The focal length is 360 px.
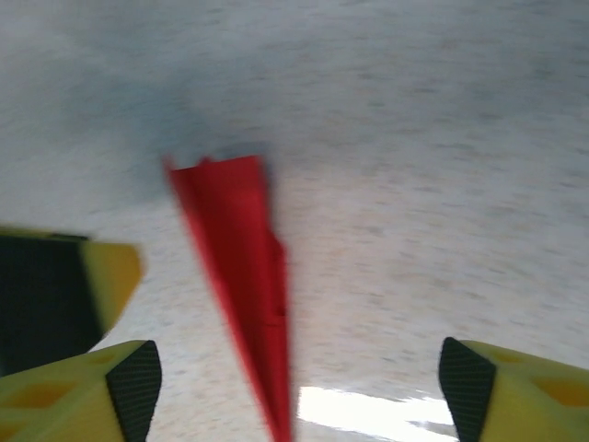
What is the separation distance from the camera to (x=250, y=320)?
0.213 m

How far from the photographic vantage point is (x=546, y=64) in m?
0.156

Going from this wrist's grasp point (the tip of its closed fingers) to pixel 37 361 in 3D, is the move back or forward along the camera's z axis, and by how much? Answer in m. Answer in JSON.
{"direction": "forward", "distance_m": 0.020}

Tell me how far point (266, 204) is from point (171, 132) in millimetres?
106

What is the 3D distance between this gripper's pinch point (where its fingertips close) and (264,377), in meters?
0.131

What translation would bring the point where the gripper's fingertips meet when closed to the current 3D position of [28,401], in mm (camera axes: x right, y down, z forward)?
(-53, -1, -24)

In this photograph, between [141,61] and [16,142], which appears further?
[16,142]

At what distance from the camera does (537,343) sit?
157 mm

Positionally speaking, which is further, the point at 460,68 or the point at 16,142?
the point at 16,142

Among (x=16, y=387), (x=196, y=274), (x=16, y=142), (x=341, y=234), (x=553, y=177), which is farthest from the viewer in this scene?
(x=16, y=142)

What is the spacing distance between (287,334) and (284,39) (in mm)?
182

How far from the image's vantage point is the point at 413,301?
0.183m

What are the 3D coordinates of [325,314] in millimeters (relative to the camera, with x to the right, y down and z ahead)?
(17, 52, 207)

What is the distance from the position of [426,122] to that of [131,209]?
0.767ft

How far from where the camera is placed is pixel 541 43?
15.7cm

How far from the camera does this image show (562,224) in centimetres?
15.3

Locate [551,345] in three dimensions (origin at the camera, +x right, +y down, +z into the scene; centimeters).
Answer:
(11.1, 5.2, 15.4)

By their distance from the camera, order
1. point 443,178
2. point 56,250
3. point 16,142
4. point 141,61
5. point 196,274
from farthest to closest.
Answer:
point 16,142, point 141,61, point 196,274, point 443,178, point 56,250

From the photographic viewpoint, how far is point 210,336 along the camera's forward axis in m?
0.250

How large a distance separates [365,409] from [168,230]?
18.2cm

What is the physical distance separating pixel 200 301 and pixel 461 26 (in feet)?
0.744

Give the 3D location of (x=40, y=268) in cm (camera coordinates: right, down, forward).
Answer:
(-8.2, 1.4, 11.5)

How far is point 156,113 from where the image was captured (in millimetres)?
280

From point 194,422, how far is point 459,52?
11.20 inches

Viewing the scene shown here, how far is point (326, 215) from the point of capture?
208 millimetres

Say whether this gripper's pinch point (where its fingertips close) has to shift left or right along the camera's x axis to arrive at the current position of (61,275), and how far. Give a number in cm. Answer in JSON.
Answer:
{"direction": "left", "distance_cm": 8.0}

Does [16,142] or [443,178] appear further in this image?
[16,142]
